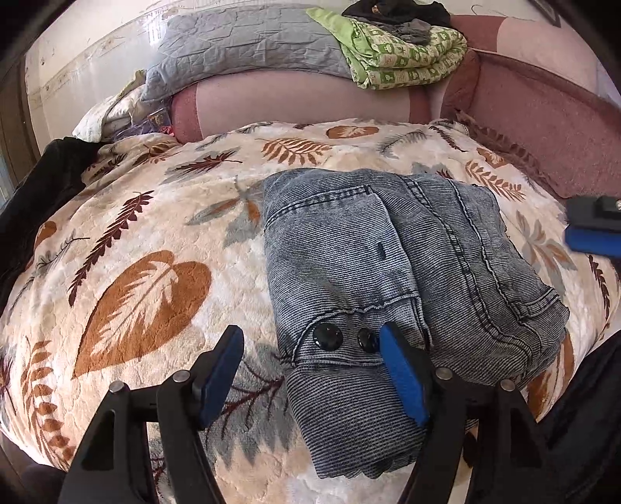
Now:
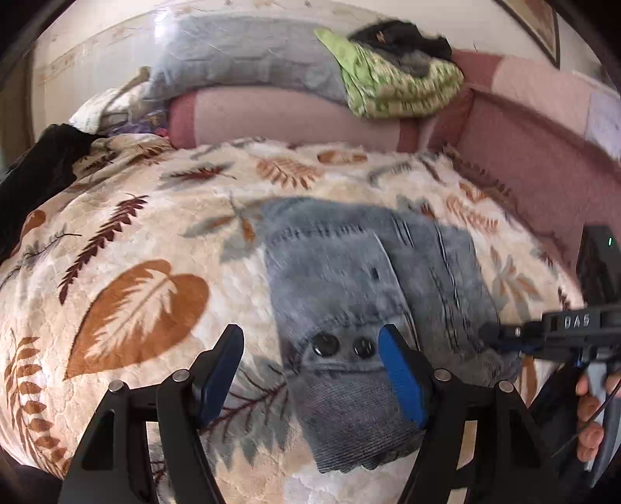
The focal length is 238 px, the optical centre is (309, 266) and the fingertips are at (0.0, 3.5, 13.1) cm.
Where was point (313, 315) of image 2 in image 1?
[313, 301]
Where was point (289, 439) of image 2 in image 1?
[293, 436]
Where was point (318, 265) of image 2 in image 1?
[318, 244]
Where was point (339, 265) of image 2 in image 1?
[341, 243]
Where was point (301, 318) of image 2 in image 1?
[300, 305]
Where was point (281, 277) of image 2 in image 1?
[278, 258]
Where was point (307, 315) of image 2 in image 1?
[306, 302]
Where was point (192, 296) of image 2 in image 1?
[193, 284]
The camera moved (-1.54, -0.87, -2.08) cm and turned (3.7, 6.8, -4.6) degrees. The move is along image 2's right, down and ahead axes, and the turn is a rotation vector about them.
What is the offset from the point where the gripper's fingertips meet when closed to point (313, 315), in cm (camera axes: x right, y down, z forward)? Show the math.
Match in image 1: (313, 301)
Lens distortion: small
Without the rotation = (313, 301) rotated by (-3.7, -6.8, 4.6) degrees = (281, 316)
Shift in x = 281 - 313 = -32 px
Pixels from centre = 281 - 309 = -28 px
Depth = (focal length · move right - pixels from centre · move ahead) / shift = (238 · (-1.54) - (-28) · (-2.08)) / (-32) = (-366.52 - 58.24) / (-32) = -424.76 / (-32) = 13.3 cm
Right of the camera = (x - centre x) · depth / focal length = (313 - 309) · 13.3 / 238 = 0.2 cm
Down from the camera = (y - centre y) · depth / focal length = (315 - 266) · 13.3 / 238 = 2.7 cm
Offset = (right, down, depth) - fingertips = (0.2, 2.7, 13.3) - (0.0, 3.5, 13.1) = (0.2, -0.8, 0.2) cm
Is that point where the fingertips would close? yes
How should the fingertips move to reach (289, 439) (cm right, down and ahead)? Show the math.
Match in image 1: (293, 436)
Lens distortion: large, but it has little effect on this depth
Without the rotation = (293, 436) rotated by (-3.7, -6.8, 4.6) degrees = (247, 461)
Shift in x = 247 - 289 = -42 px
Pixels from centre = 247 - 309 = -62 px
Depth = (focal length · move right - pixels from centre · move ahead) / shift = (238 · (-1.54) - (-62) · (-2.08)) / (-42) = (-366.52 - 128.96) / (-42) = -495.48 / (-42) = 11.8 cm
Right of the camera ≈ -1.2 cm
Down from the camera ≈ 10.7 cm
Offset = (right, down, depth) - fingertips = (-1.2, 10.7, 11.8) - (0.0, 3.5, 13.1) = (-1.2, 7.2, -1.3) cm
Is that point where the fingertips would close? no
